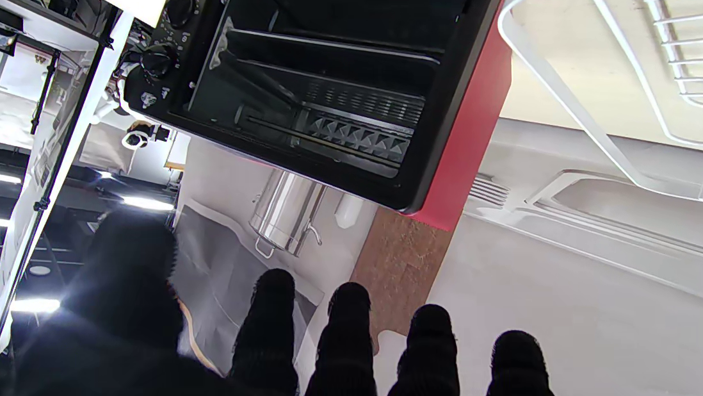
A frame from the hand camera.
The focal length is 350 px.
straight-line distance the surface at (38, 199) to the surface at (681, 77) ... 144.7 cm
depth excess of the surface at (249, 238) over the surface at (681, 77) ... 56.6 cm
camera-to-surface at (497, 310) distance ... 50.0 cm
farther from camera (the surface at (438, 81) vs the surface at (323, 249)) ... the surface at (323, 249)
dist the surface at (323, 249) to the surface at (661, 377) ... 51.6 cm
distance the surface at (249, 238) to the surface at (438, 81) ... 72.7 cm
deeper object, the surface at (38, 199) vs the surface at (661, 377) ... the surface at (38, 199)
